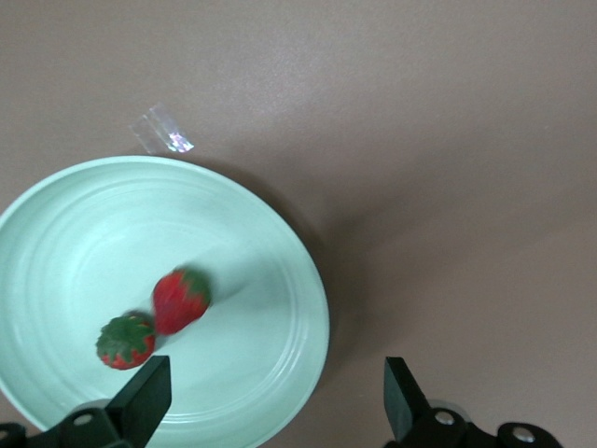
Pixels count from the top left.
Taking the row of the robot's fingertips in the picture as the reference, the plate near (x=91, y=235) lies above it.
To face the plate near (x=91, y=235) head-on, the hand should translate 112 mm left and 54 mm up.
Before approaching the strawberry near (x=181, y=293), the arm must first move 59 mm left and 20 mm up.
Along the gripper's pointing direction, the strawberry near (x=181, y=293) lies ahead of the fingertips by 46 mm.
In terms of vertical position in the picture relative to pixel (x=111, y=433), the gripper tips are further up.
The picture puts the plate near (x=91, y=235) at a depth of 210 mm.
